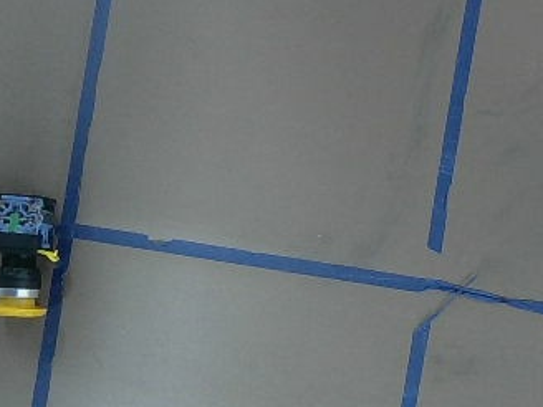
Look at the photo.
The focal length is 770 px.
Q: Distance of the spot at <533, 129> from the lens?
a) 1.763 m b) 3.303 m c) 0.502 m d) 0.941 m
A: c) 0.502 m
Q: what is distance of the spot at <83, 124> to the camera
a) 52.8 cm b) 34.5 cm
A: a) 52.8 cm
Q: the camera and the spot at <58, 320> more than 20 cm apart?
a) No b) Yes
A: b) Yes
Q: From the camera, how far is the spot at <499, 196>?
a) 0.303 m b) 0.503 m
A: b) 0.503 m
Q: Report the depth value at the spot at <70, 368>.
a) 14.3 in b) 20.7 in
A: b) 20.7 in
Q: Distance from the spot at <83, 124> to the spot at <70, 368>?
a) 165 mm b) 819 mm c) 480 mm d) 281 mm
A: a) 165 mm
